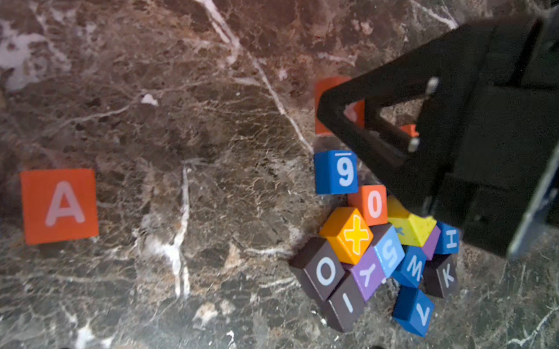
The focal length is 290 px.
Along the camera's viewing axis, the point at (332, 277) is 8.5 inches out.
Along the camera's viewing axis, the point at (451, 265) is 12.5 inches out.
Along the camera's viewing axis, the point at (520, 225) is 4.0 inches out.
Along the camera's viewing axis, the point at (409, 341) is 11.6 inches out.
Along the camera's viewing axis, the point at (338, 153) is 9.0 inches out.
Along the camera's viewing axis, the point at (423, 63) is 5.3 inches out.
